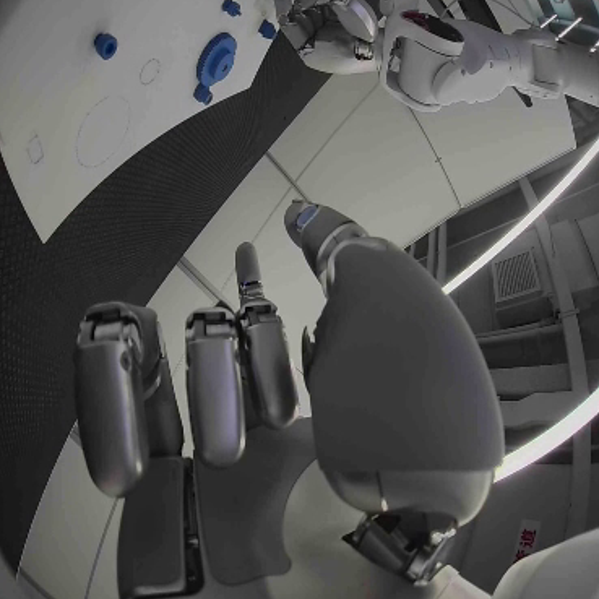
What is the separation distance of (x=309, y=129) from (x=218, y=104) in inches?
42.32

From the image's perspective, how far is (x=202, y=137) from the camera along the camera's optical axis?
34.2cm

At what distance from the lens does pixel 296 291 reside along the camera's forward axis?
144.8cm

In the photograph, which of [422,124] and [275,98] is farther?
[422,124]

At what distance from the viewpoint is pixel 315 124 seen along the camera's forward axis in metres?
1.184

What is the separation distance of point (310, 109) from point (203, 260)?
1.021m

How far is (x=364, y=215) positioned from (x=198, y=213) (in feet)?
3.434

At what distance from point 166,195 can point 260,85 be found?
0.274m

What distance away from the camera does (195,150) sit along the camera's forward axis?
1.164 feet

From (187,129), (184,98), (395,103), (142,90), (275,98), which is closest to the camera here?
(142,90)

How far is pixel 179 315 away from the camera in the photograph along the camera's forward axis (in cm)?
133.4

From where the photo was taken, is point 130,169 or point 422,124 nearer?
point 130,169

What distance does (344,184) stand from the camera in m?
1.302

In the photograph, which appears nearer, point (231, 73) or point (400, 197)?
point (231, 73)

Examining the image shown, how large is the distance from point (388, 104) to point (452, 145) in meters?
0.466

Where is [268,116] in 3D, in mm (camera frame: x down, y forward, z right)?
(-472, 613, -102)

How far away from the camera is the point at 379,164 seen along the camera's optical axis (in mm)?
1237

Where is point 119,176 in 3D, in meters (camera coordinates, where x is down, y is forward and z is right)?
(-0.118, 0.197, -0.218)

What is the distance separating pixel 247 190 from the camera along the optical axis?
124.0 centimetres

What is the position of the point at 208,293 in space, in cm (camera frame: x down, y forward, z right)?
(-3.2, 137.3, -59.3)

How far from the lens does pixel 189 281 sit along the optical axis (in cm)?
131.1

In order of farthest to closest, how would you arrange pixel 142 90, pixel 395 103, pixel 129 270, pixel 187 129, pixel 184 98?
pixel 395 103, pixel 129 270, pixel 187 129, pixel 184 98, pixel 142 90

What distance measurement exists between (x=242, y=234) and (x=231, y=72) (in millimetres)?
1093
